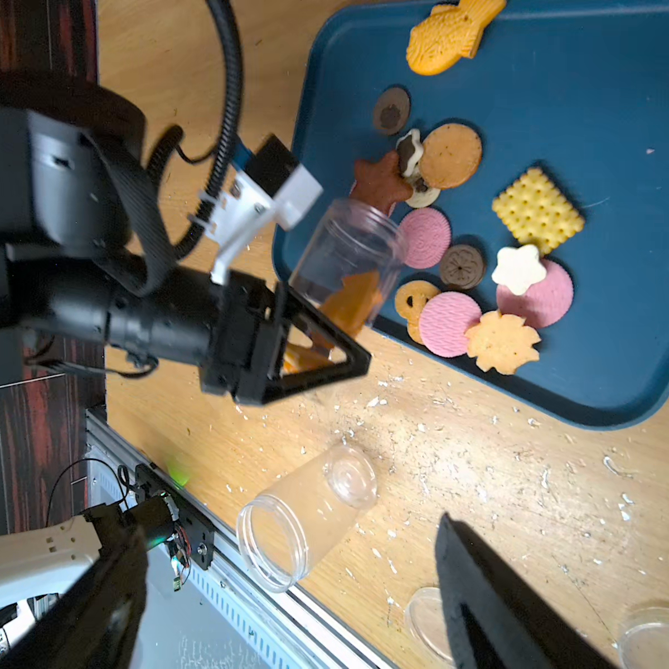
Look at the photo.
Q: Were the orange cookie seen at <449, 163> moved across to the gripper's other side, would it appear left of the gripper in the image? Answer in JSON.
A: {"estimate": "yes"}
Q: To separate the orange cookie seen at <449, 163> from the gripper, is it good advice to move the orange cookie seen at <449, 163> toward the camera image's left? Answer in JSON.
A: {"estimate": "no"}
